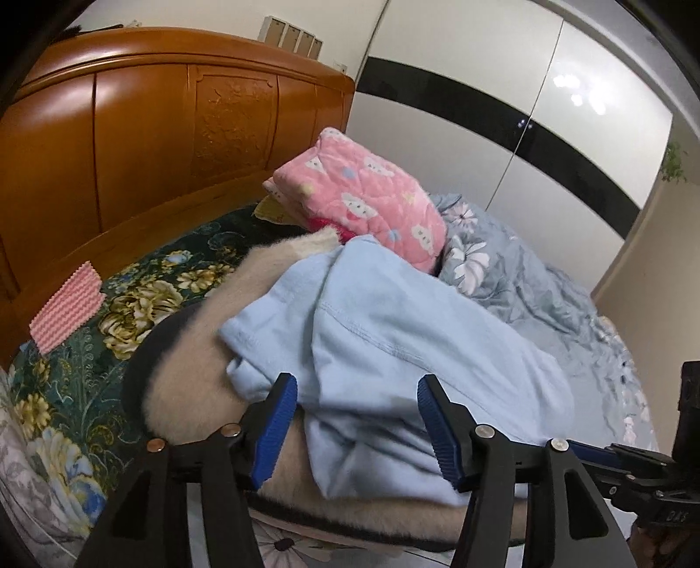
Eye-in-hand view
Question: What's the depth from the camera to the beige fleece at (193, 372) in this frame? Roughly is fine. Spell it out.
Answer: twelve centimetres

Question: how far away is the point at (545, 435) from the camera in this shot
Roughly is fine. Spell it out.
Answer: fourteen centimetres

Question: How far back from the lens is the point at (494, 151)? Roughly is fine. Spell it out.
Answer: one hundred twenty-nine centimetres

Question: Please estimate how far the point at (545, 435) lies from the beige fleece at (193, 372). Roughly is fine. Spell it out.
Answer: twenty-four centimetres

